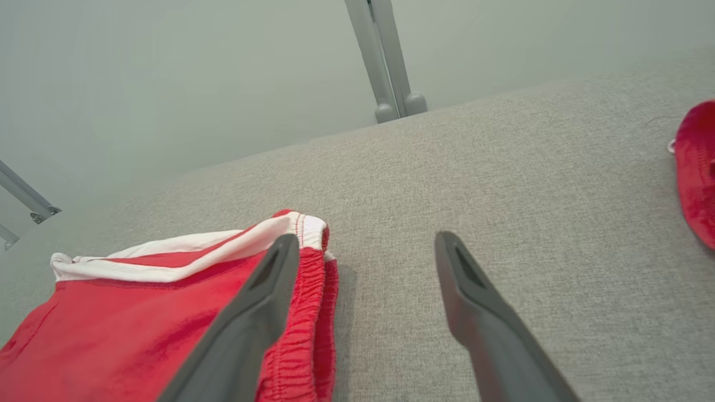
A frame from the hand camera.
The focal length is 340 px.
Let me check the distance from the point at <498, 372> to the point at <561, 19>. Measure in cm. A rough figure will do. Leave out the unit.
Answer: 67
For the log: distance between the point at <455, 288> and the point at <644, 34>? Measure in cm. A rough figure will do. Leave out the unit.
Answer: 72
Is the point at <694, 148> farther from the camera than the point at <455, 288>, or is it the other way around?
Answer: point at <694, 148>
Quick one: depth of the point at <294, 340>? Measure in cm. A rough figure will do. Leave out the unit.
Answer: 15
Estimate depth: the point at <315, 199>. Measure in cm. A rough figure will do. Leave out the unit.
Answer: 30
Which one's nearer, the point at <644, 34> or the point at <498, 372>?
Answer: point at <498, 372>
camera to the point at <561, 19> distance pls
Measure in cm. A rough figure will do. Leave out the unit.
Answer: 57
